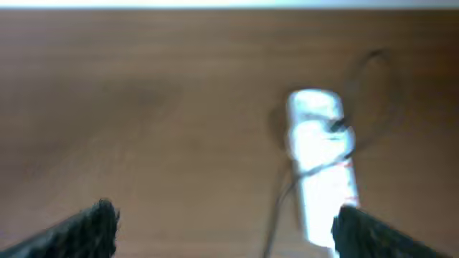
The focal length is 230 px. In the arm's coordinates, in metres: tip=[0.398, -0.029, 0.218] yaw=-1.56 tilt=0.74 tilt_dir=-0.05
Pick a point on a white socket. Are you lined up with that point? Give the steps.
White socket: pixel (325, 190)
Where the gripper would land if lowered vertically: (218, 205)
Offset right in the picture: about 0.135 m
Offset up in the picture: about 0.020 m
Picture right, in the arm's axes = (cos(yaw), sin(yaw)) = (cos(-1.56), sin(-1.56)) = (0.011, -1.000)
Picture up, in the arm's axes = (-sin(yaw), cos(yaw)) = (1.000, 0.011)
Move = offset right * picture right + offset up * picture up = 0.135 * (0.011, -1.000) + 0.020 * (1.000, 0.011) = (0.021, -0.135) m
Target = tip + move = (0.398, -0.029) + (0.021, -0.135) = (0.419, -0.164) m
Distance to move = sqrt(0.021^2 + (-0.135)^2) = 0.137 m
Lined up (within 0.02 m)? 0.137 >= 0.02, so no
